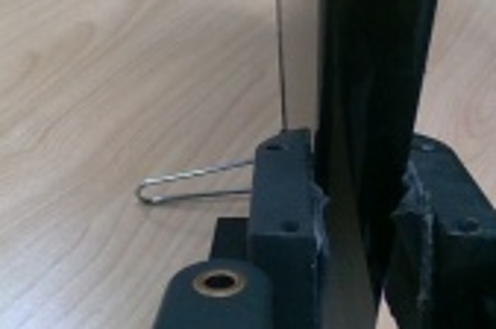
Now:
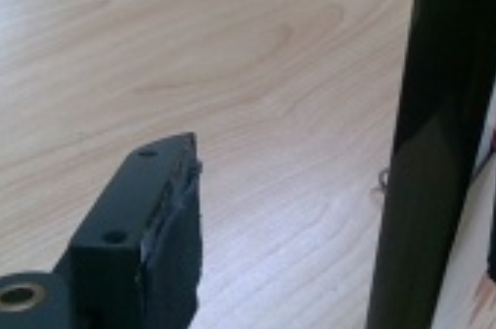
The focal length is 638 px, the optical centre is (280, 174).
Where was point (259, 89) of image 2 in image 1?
[6, 123]
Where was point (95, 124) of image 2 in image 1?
out of view
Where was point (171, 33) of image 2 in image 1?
out of view
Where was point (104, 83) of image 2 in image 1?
out of view
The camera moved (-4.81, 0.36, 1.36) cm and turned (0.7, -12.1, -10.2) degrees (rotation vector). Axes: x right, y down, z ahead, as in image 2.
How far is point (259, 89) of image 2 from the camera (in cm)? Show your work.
Match in image 1: (6, 123)
Lens distortion: small
Without the rotation = (6, 123) rotated by (-0.7, 12.1, 10.2) degrees = (165, 101)
Disparity in x = 165 - 259 = -94 px
Pixels from centre = 165 - 280 = -115 px
Depth = (focal length · move right - pixels from centre · move ahead) / disparity = (638 · (-4.81) - (-115) · 1.36) / (-94) = (-3068.78 - (-156.4)) / (-94) = -2912.38 / (-94) = 31.0 cm
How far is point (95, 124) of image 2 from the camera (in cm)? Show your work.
Match in image 1: out of view, so can't triangulate
Depth by eye ≈ 27.0 cm
